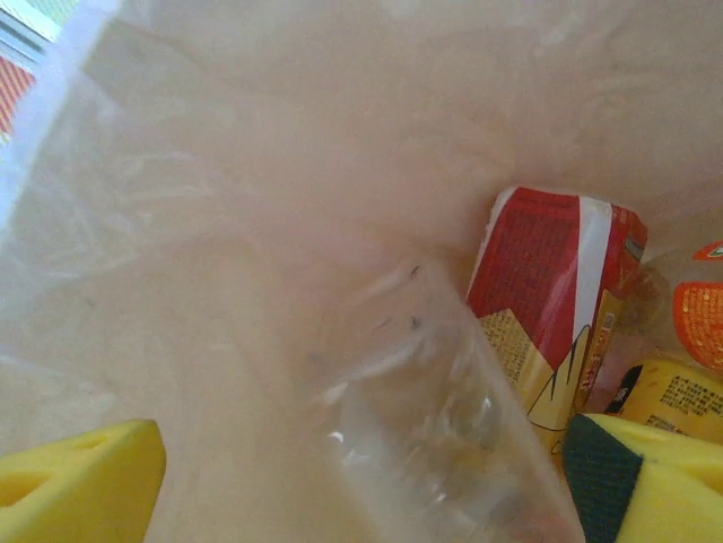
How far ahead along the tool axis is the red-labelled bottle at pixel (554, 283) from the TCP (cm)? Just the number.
9.8
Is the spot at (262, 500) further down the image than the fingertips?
yes
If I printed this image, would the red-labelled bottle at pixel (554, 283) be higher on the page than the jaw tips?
yes
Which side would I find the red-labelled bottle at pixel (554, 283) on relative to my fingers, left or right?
right
